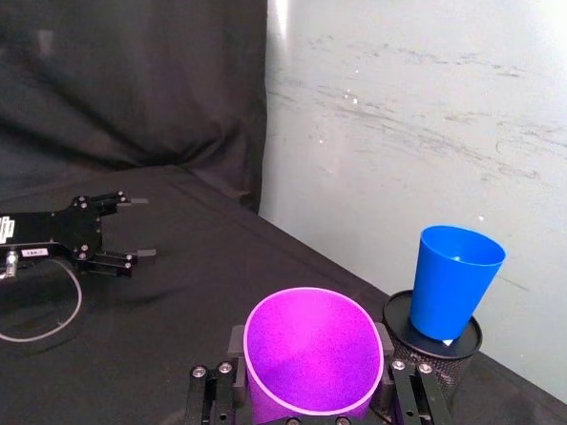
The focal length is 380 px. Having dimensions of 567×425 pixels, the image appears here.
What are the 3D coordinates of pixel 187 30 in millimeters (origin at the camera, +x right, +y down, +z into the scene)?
(-184, -350, 722)

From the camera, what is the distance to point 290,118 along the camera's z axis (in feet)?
3.169

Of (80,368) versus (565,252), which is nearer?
(80,368)

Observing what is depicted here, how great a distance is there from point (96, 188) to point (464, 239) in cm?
66.9

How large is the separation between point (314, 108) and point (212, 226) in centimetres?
41.7

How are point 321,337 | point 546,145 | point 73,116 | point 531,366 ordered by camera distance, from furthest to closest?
point 73,116
point 531,366
point 546,145
point 321,337

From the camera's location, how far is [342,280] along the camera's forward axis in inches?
21.03

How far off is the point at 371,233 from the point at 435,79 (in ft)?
1.144

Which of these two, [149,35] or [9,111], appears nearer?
[9,111]

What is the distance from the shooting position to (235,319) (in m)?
0.447

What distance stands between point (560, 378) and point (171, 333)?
0.633 metres

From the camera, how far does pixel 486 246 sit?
12.11 inches

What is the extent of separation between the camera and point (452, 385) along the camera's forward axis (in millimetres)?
319

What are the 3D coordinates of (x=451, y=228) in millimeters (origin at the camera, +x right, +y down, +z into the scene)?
(143, 13, 321)

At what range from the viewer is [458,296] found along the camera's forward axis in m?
0.282

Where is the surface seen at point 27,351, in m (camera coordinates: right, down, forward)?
(-0.264, 0.143, 0.379)

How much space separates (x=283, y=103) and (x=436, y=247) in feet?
2.398

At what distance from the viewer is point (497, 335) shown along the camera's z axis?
68.0 centimetres

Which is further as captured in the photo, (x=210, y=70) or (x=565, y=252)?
(x=210, y=70)

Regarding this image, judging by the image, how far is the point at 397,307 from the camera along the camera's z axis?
34.4cm

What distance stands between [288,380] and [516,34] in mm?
609

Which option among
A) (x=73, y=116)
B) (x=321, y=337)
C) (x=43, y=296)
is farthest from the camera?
(x=73, y=116)

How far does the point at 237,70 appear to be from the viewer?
2.625 ft
